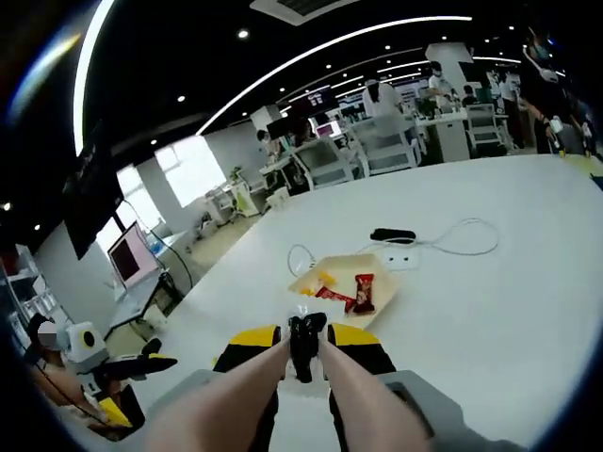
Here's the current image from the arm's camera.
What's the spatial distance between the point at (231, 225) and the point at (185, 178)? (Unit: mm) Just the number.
1981
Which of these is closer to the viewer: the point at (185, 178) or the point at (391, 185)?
point at (391, 185)
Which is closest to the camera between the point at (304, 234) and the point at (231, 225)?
point at (304, 234)
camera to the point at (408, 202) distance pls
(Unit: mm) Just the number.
551
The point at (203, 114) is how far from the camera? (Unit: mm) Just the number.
3636
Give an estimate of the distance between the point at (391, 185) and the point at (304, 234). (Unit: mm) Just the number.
389
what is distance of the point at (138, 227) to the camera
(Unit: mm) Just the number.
604
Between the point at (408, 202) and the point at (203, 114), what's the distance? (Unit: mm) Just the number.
4921
